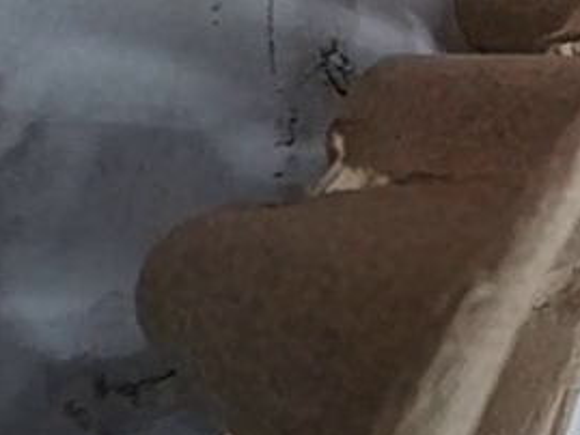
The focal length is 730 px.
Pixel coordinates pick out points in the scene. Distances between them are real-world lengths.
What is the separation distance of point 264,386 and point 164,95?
2.45 inches

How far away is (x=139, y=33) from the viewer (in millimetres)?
119

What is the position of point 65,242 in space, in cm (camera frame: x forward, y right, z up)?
(11.1, -3.5, -0.3)

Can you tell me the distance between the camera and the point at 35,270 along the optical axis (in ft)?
0.353

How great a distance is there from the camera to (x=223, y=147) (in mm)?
134

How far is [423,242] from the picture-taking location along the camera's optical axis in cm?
7.4

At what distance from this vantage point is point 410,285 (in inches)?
2.74

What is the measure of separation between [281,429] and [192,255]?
0.107 feet

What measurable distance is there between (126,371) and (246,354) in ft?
0.144

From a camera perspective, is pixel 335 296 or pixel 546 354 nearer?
pixel 335 296

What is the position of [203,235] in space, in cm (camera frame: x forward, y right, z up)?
(10.3, -1.2, -0.3)

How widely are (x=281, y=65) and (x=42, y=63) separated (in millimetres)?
52

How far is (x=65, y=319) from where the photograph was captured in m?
0.111

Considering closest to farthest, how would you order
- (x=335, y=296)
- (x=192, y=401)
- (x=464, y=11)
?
1. (x=335, y=296)
2. (x=192, y=401)
3. (x=464, y=11)

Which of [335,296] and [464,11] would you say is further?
[464,11]

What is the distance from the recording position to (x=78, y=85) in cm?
11.2

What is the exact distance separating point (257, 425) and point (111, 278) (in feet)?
0.156

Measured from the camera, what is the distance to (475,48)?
188 mm

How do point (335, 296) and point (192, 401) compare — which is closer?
point (335, 296)

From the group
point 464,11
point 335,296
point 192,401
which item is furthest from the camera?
point 464,11

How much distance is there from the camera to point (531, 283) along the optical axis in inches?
2.64

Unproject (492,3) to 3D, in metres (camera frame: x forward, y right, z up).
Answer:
(0.175, 0.050, 0.055)
